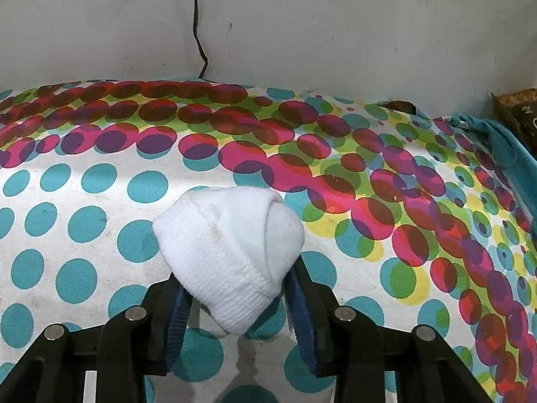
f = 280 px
From the camera's view, compared with the dotted cloth at (13, 244), is the rolled white sock at (229, 244) right or left?
Right.
Is the rolled white sock at (229, 244) over 1.1 in across? (yes/no)
Yes.
